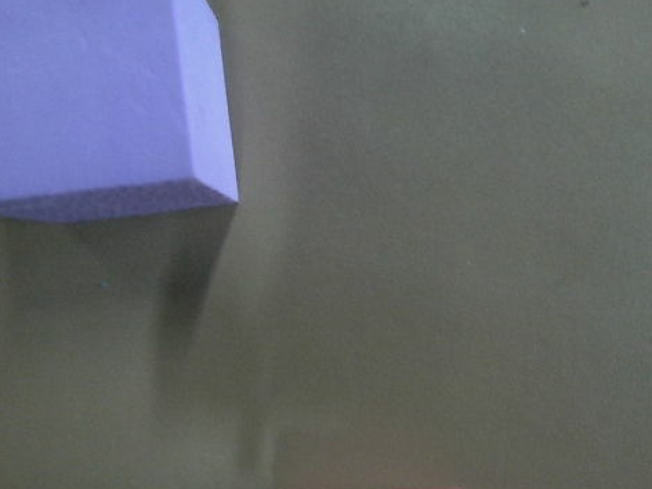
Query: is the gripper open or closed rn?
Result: Can't tell, the gripper's fingers aren't clearly visible in this photo.
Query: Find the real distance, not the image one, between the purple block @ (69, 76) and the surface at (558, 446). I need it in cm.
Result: 17.8
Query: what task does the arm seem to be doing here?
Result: Unclear, maybe block handling
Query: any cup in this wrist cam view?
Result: No, there's no cup in view.
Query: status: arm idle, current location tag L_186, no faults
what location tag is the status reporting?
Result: The location tag is L_186.
